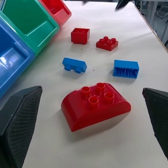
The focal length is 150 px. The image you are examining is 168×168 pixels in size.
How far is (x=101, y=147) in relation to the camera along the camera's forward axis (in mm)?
126

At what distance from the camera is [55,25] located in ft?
0.923

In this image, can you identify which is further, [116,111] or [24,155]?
[116,111]

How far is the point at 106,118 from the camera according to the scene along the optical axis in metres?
0.147

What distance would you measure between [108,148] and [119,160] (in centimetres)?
1.3

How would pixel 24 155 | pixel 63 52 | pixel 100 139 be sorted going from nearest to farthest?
pixel 24 155
pixel 100 139
pixel 63 52

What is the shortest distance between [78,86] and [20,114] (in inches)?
4.91

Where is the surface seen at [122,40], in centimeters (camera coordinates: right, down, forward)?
(7.9, -8.9, 30.8)

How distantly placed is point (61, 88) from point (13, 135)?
128 mm

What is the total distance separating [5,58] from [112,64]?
5.86 inches

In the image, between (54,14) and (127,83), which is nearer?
(127,83)

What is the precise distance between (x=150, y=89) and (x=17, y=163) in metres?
0.087

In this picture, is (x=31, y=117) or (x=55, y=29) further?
(x=55, y=29)

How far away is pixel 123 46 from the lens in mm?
285

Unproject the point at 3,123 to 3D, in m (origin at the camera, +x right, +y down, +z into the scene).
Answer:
(-0.032, 0.016, 0.059)

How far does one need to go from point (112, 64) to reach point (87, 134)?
0.429 feet

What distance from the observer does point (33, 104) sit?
3.42 inches

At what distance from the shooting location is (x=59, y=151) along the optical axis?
0.123 m

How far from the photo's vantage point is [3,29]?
0.565 feet

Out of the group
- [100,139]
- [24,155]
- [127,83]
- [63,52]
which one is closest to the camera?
[24,155]

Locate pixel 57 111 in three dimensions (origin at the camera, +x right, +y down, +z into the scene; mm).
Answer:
(-28, 29, 158)

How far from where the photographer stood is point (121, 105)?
14.3 cm

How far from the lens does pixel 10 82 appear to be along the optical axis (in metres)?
0.149
